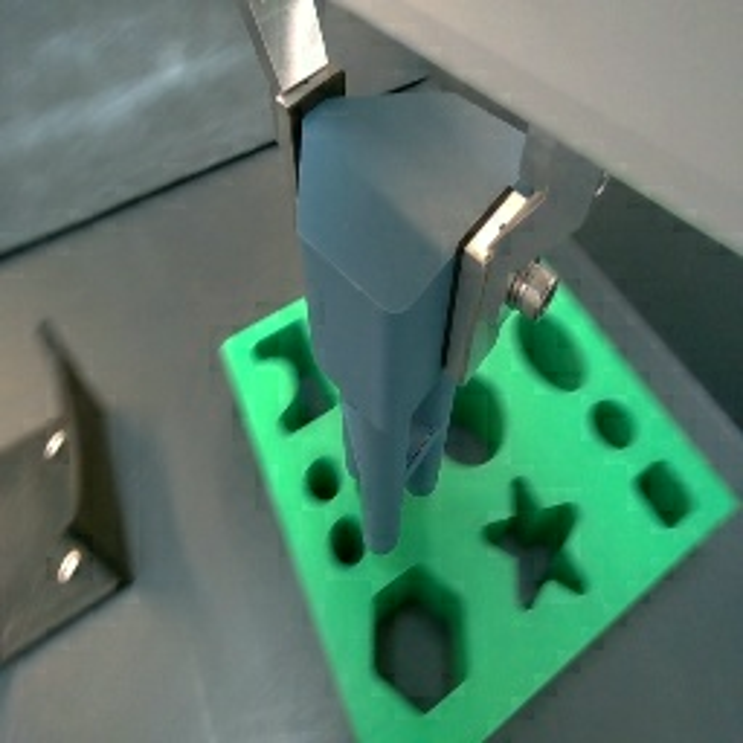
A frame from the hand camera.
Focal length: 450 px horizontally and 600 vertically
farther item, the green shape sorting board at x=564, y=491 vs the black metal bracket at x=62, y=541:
black metal bracket
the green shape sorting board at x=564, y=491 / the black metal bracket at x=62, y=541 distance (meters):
0.318
